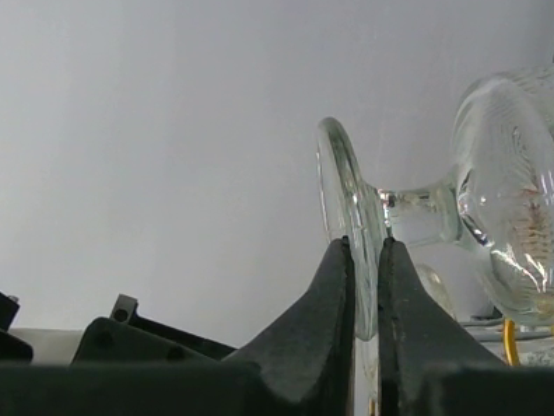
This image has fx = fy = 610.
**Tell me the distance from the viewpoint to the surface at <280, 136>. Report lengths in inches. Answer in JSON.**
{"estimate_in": 35.8}

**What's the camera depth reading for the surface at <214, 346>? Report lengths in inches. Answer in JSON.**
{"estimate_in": 12.5}

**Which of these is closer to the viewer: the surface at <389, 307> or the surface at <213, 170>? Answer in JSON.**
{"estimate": "surface at <389, 307>"}

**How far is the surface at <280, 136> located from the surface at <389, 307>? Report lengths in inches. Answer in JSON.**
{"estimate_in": 32.3}

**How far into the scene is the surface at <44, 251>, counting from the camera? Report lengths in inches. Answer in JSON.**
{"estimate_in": 37.2}

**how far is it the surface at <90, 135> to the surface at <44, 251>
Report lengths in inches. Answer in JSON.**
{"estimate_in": 7.3}

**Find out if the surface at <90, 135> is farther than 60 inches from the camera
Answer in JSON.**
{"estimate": false}

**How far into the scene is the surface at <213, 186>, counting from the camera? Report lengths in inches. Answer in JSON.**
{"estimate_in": 36.4}

